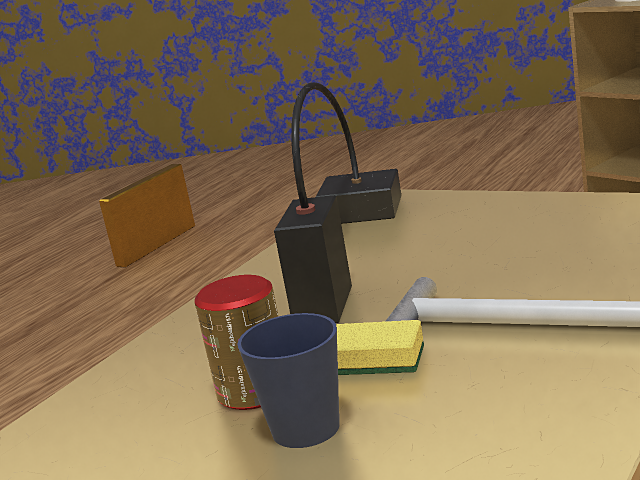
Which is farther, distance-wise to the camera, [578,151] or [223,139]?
[223,139]

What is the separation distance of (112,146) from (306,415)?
3830 millimetres

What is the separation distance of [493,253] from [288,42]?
3.22 m

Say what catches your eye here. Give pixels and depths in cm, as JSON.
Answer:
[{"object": "cup", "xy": [295, 379], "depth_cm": 81.4}, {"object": "can", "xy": [226, 325], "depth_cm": 89.3}]

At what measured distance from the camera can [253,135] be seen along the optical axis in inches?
174.22

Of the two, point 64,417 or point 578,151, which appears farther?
point 578,151

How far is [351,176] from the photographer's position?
1.44 meters

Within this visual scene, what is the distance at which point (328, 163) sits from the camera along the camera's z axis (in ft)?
13.03

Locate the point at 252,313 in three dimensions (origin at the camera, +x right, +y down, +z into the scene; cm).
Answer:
(-6.1, 6.7, 89.4)

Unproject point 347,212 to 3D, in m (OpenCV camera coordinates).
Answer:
(0.038, -0.038, 1.373)

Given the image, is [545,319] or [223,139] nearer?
[545,319]

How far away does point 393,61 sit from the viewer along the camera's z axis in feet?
13.96

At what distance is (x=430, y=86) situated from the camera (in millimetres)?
4279

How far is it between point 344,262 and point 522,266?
204mm

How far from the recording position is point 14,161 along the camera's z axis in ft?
14.99

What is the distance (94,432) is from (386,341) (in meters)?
0.29

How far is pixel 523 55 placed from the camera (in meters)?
4.20

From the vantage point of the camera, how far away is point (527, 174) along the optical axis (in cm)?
340.0
